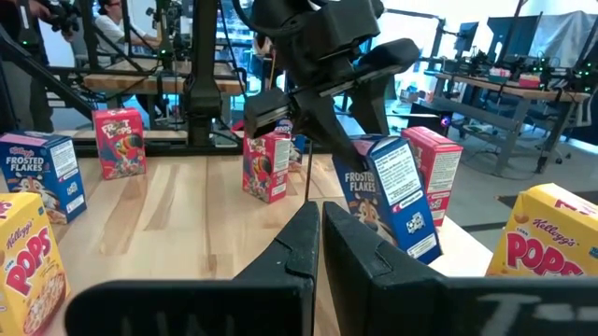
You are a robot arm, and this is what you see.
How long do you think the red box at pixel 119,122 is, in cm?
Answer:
12.6 centimetres
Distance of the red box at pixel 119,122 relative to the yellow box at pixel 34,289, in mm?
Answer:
337 millimetres
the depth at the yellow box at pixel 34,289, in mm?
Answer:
264 millimetres
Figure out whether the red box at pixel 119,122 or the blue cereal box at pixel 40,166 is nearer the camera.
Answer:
the blue cereal box
